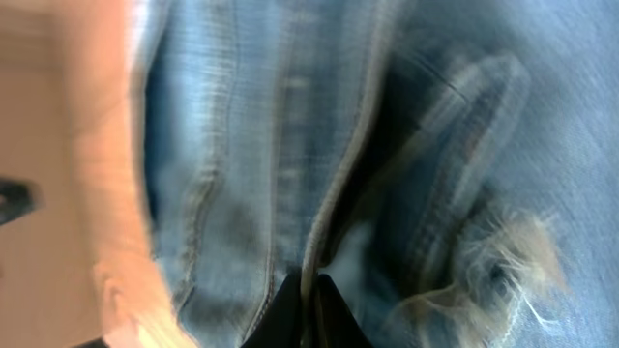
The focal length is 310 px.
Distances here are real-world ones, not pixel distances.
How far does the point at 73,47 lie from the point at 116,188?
0.285 meters

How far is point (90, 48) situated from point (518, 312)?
24.05 inches

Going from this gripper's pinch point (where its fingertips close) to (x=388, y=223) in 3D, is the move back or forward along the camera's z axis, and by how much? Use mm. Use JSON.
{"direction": "forward", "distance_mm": 24}

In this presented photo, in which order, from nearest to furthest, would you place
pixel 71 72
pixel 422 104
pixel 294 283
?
pixel 294 283, pixel 422 104, pixel 71 72

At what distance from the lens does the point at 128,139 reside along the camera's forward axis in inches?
16.67

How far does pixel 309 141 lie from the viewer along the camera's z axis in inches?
5.47

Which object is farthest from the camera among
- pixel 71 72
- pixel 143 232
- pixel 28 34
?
pixel 28 34

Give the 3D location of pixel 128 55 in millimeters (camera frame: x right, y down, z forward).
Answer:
(-220, -145, 384)

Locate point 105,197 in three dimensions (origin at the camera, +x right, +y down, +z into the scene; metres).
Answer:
(-0.358, 0.044, 0.556)

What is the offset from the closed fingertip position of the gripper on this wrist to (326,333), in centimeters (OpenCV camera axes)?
(0.4, -0.5, -3.6)

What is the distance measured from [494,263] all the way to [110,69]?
1.641 feet

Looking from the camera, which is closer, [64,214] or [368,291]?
[368,291]

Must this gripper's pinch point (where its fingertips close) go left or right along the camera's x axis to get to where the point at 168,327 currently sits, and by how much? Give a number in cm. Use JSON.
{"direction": "left", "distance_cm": 18.8}

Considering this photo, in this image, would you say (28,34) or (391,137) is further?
(28,34)

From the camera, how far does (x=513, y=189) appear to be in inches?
3.78

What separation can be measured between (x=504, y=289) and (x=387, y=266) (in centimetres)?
3.9

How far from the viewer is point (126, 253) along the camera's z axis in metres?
0.517

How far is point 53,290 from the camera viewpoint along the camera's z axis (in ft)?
2.402

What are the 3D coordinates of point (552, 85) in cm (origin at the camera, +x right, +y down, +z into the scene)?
(6.9, -2.4, 8.7)

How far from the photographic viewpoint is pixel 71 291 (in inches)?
29.79

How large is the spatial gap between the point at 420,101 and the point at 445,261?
0.057 meters

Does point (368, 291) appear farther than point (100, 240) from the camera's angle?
No

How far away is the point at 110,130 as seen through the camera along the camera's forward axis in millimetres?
472

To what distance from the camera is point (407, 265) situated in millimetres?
119

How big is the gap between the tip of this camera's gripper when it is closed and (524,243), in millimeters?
69

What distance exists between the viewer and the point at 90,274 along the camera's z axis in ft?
2.565
